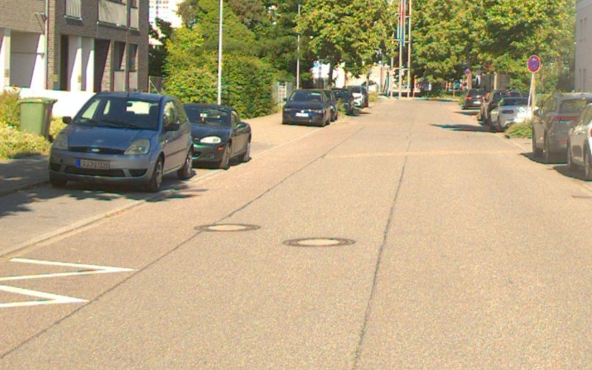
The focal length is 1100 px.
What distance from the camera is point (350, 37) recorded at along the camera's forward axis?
54939mm

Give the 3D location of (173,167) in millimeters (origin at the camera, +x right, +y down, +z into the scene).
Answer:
(-1994, -282, 18564)

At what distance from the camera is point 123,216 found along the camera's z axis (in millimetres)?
14794

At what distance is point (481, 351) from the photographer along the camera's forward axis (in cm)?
697

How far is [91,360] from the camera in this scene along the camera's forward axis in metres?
6.83

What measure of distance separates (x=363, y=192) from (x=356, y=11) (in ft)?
126

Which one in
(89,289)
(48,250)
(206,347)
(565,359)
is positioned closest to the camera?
(565,359)

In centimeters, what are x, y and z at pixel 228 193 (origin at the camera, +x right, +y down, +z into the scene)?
(-104, 13, 1766)

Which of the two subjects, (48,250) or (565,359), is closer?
(565,359)

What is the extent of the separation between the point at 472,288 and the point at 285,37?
60.9 m

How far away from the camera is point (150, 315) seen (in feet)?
27.1

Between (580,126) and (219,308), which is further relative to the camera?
(580,126)

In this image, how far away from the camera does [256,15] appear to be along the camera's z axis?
7252 centimetres

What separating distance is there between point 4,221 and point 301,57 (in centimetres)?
5486

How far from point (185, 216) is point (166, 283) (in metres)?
5.13

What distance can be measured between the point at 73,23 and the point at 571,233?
34.7m

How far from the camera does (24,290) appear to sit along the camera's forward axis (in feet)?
30.2

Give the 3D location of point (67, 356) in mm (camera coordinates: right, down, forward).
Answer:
(-1372, 984, 7015)

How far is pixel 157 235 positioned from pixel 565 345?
6558 mm

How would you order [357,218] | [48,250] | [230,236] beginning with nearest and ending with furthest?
1. [48,250]
2. [230,236]
3. [357,218]

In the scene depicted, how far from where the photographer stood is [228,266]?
34.4 feet

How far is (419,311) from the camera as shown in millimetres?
8177

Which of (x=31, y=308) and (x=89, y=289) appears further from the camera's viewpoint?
(x=89, y=289)
